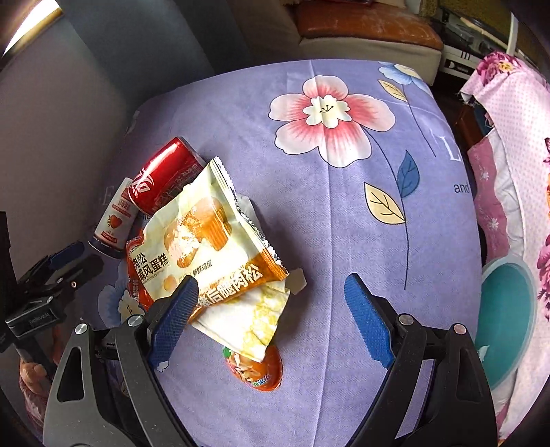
Input: Is the surface at [212, 270] out past 9 inches from the camera? (yes/no)
Output: No.
Input: Along the viewing direction, how far away is the surface at [206, 357] in inches? A rough figure will do. Number only.
Output: 7
Input: Depth to the surface at [117, 186], please. Use inches. A rough figure will do. Number only.
Output: 12
Input: Let me know the depth of the surface at [167, 290]. Use inches. A rough figure will do. Number only.
Output: 6
Input: How far away from the viewer does the surface at [438, 131] sit in inches? A rough figure will do. Number only.
Output: 8
Input: Out of the surface at [155, 78] and the surface at [293, 278], which is closer in?
Output: surface at [293, 278]
